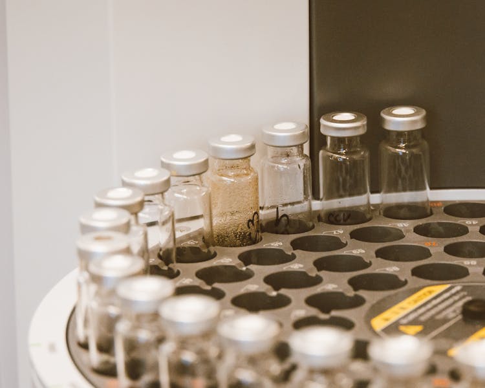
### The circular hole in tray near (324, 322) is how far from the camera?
~23.4 inches

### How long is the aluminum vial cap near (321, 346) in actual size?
~0.8 inches

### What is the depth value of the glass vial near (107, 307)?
~22.4 inches

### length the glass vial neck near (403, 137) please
~0.6 inches

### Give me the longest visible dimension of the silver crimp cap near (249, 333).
~0.8 inches

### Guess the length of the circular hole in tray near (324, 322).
~0.9 inches

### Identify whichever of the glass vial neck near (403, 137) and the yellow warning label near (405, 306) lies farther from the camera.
the glass vial neck

